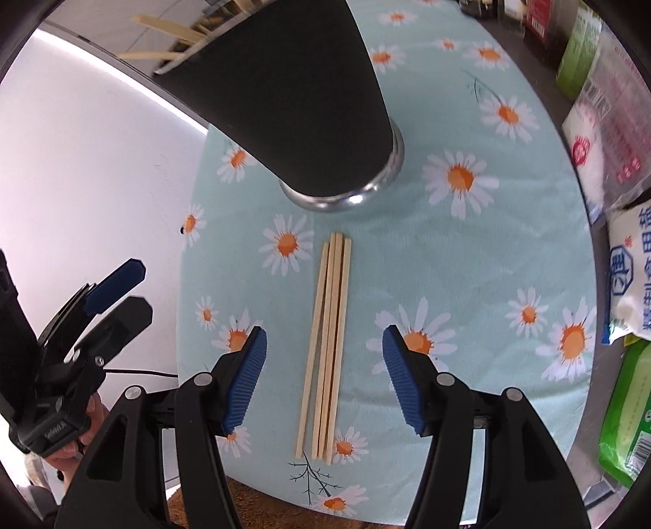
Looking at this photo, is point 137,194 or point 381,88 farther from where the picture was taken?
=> Point 137,194.
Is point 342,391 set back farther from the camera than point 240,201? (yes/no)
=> No.
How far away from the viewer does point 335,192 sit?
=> 0.185 metres.
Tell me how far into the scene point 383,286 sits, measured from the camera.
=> 0.177 metres.
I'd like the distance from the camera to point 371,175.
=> 0.176 metres.
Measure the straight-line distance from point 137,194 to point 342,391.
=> 1.453 metres.
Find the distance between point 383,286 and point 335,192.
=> 0.079 metres.
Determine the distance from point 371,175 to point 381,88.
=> 0.119 metres.
